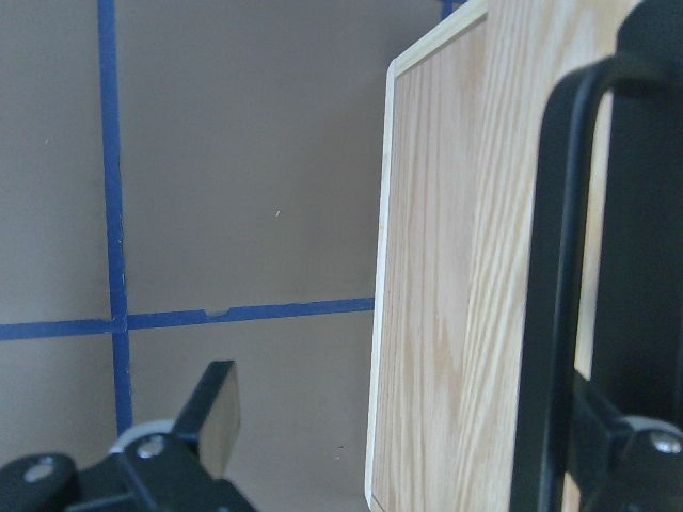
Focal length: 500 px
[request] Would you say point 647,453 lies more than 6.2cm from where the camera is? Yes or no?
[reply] yes
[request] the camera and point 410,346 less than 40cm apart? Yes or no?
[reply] yes
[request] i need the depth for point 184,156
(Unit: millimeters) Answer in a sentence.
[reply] In this image, the depth of point 184,156 is roughly 326mm.
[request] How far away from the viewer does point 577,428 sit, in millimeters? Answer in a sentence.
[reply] Point 577,428 sits 118mm from the camera.
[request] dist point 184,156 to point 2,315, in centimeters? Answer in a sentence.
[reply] A straight line from point 184,156 to point 2,315 would be 14.6cm long.
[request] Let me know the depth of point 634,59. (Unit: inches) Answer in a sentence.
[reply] The distance between the lens and point 634,59 is 5.0in.
